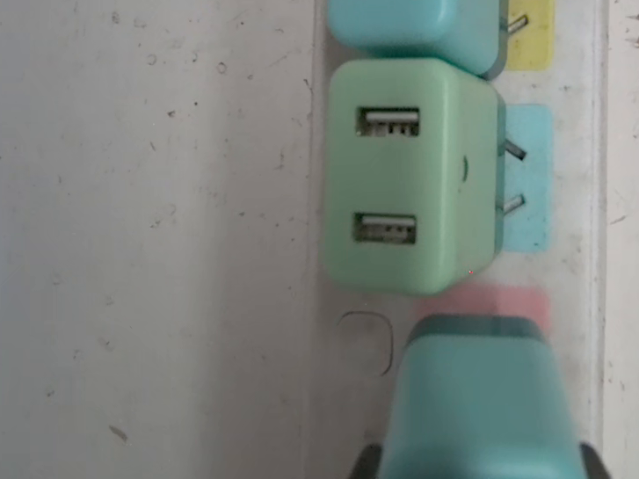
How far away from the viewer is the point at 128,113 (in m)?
0.234

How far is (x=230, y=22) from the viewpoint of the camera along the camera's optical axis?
0.690ft

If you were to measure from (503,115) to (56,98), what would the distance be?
7.09 inches

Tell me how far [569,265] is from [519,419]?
0.231ft

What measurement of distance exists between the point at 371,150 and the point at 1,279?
20.5 cm

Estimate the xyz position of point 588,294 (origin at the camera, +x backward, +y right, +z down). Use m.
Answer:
(-0.135, 0.064, 0.013)

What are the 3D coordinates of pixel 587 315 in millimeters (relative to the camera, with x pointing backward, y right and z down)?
(-135, 64, 18)

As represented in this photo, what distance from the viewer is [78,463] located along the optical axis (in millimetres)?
259

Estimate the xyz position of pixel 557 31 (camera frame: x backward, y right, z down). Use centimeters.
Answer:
(-13.0, 5.7, -4.7)

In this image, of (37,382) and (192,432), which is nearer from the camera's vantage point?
(192,432)

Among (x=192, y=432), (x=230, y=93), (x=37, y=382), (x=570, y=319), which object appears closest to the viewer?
(x=570, y=319)

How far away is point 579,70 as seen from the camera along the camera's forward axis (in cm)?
12.9

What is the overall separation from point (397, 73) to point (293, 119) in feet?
0.331

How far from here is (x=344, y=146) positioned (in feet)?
0.363

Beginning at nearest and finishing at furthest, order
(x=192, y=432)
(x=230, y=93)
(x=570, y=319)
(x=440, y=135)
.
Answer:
(x=440, y=135) → (x=570, y=319) → (x=230, y=93) → (x=192, y=432)

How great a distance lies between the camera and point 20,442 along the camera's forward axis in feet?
0.889

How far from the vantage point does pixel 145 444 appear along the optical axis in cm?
24.4

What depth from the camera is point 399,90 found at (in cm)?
10.4

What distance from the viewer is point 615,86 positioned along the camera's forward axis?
0.151m

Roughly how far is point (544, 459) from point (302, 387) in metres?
0.143

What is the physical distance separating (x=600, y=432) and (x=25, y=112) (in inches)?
9.04

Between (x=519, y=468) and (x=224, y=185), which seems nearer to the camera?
(x=519, y=468)
